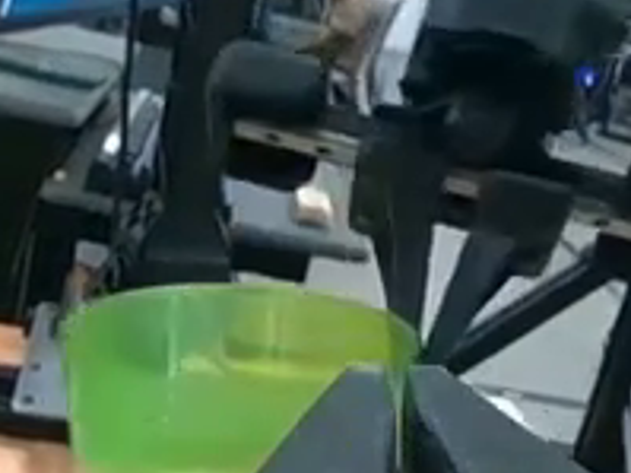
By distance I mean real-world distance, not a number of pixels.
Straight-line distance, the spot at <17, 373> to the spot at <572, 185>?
Approximately 52.6 centimetres.
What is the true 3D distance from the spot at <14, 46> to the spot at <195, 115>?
Approximately 72.6 centimetres.
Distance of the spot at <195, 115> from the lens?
Approximately 66.4 centimetres.
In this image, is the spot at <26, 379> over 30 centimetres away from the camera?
Yes.
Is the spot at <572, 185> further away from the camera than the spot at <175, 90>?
No.
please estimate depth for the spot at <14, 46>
Approximately 130.1 centimetres.
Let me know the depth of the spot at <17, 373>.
Approximately 76.1 centimetres.
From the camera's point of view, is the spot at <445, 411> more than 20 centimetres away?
No.
